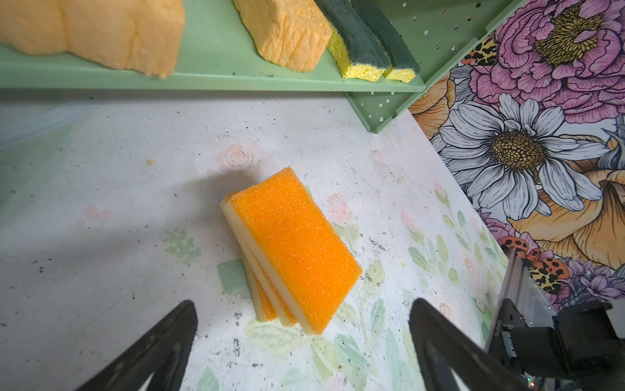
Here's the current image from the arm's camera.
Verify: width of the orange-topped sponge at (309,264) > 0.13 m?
nope
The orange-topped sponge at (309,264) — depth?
approx. 0.178 m
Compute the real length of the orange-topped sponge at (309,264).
approx. 0.114 m
